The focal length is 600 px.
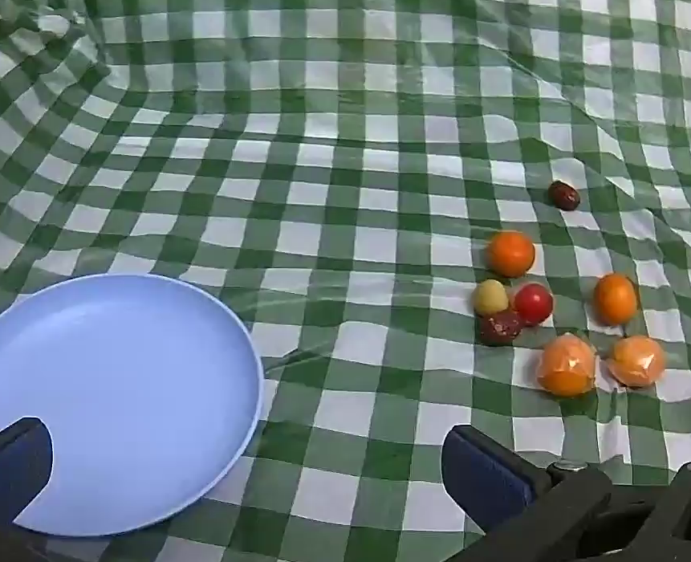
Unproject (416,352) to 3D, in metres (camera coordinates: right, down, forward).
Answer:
(0.047, 0.047, 0.395)

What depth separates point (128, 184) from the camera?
1.688ft

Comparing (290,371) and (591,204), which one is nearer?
(290,371)

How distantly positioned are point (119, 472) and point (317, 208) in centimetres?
27.8

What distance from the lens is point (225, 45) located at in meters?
0.60

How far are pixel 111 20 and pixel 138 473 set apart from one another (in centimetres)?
51.1

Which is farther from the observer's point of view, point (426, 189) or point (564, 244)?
point (426, 189)

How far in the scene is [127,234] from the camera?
469mm

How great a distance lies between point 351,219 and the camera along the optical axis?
495 millimetres

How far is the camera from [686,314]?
1.399 feet

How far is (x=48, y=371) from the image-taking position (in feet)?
1.15

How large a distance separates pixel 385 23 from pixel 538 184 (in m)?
0.23

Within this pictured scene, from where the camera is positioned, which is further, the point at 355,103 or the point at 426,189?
the point at 355,103

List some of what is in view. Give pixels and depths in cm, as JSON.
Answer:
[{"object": "red tomato", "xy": [531, 303], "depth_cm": 40.6}]

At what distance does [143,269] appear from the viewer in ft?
1.44

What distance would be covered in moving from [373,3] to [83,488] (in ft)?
1.74

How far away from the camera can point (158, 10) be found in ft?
1.91

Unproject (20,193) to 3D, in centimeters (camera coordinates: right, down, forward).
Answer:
(-28.4, -7.8, 46.8)
